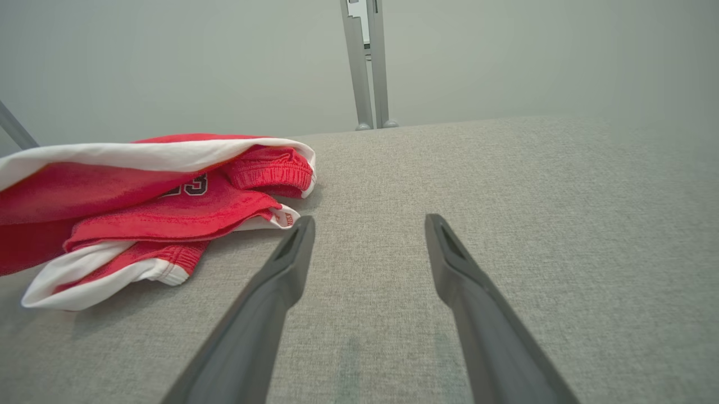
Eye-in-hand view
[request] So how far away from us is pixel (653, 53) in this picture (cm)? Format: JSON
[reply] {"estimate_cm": 52.8}
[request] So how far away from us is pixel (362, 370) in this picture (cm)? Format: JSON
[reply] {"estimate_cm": 14.2}
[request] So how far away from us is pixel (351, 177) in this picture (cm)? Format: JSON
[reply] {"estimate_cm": 27.4}
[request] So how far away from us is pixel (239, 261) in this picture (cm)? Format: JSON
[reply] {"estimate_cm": 20.5}
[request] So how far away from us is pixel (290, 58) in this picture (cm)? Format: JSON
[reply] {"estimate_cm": 60.7}
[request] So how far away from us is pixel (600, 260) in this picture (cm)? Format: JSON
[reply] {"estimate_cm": 17.3}
